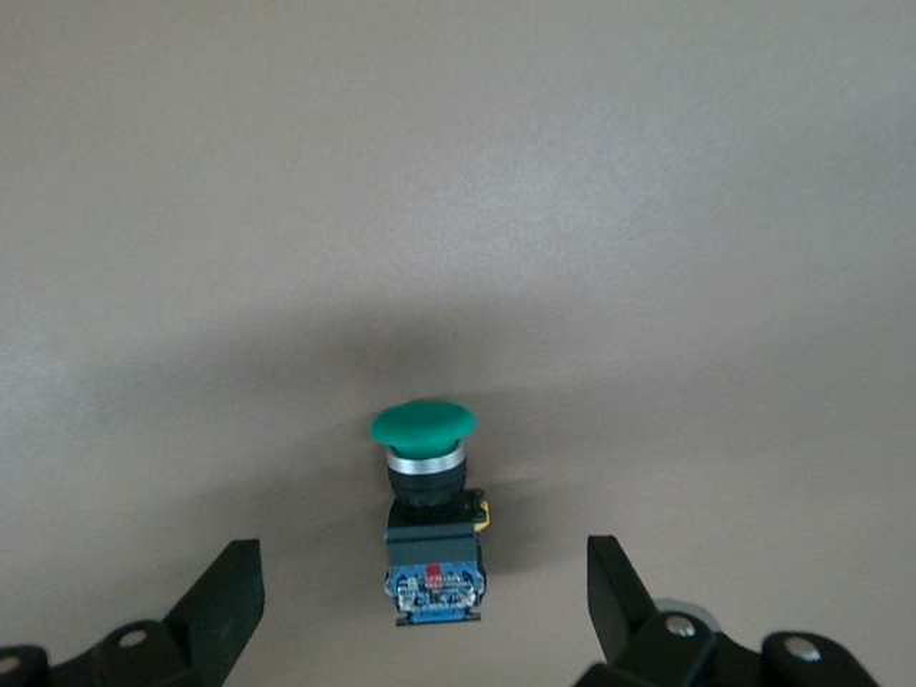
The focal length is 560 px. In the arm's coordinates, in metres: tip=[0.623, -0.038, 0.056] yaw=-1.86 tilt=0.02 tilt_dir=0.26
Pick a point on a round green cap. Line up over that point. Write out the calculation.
Round green cap: pixel (421, 430)
Spot straight below the gripper: (432, 497)
Offset right in the image ≈ -0.003 m
Offset up in the image ≈ 0.025 m
Image right, in the arm's axes = (cos(yaw), sin(yaw)) = (cos(-1.86), sin(-1.86)) = (-0.285, -0.958)
Image up, in the arm's axes = (-sin(yaw), cos(yaw)) = (0.958, -0.285)
Move = offset right · image right + offset up · image up = -0.003 · (-0.285, -0.958) + 0.025 · (0.958, -0.285) = (0.025, -0.004) m
New position = tip + move = (0.623, -0.038) + (0.025, -0.004) = (0.648, -0.042) m
Distance to move = √(0.025² + (-0.004)²) = 0.025 m
Lined up before moving (within 0.02 m)? 0.025 ≥ 0.02, so no
